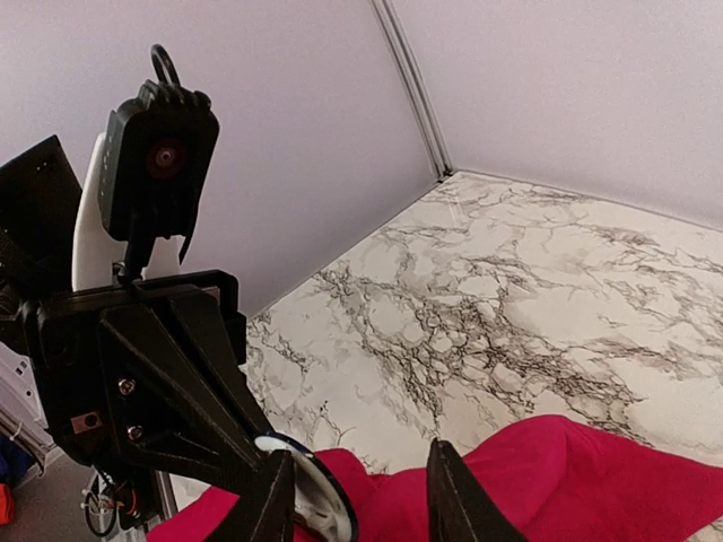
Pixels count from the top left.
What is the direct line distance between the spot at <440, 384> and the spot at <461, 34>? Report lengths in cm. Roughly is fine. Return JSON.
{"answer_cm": 56}
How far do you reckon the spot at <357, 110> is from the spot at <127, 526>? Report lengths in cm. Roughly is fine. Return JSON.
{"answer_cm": 76}
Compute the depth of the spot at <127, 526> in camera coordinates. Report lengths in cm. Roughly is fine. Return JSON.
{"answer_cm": 35}
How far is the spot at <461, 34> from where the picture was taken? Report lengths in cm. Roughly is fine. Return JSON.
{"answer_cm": 56}
